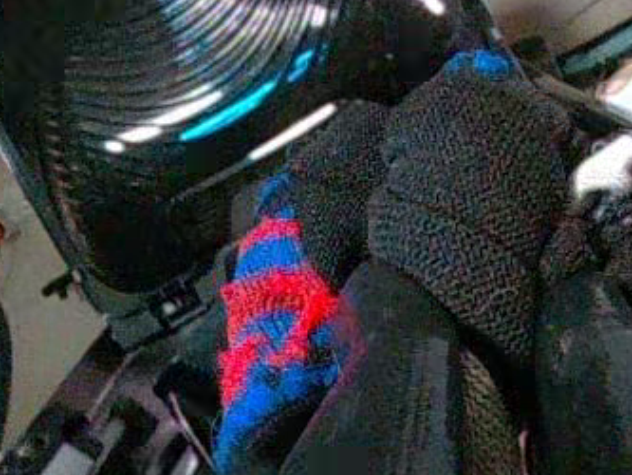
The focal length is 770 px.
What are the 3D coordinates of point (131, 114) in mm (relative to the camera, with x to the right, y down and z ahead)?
(-162, -110, 718)

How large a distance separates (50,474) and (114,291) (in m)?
0.734

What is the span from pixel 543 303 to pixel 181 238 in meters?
0.748

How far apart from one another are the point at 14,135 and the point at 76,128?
6.0 cm

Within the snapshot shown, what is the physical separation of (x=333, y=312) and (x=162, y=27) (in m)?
0.628

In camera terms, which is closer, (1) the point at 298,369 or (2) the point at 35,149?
(1) the point at 298,369

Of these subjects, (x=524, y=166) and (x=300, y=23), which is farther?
(x=300, y=23)

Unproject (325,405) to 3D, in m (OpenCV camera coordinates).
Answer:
(0.001, 0.016, 0.073)

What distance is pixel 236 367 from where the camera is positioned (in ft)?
0.346

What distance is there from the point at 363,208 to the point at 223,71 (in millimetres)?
601

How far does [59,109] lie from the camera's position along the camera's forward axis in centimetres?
72.7

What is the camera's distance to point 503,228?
3.46 inches

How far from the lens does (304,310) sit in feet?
0.330

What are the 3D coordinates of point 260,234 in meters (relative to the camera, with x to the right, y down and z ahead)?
(-0.008, -0.001, 0.118)

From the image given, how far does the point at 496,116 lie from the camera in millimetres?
99

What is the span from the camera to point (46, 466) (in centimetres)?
16.0

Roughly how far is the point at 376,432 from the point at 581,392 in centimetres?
1.9

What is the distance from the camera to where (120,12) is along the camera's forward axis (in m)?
0.683

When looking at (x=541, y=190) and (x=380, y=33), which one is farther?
(x=380, y=33)

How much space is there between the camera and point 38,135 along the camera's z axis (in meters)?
0.743

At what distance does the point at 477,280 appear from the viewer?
84 millimetres
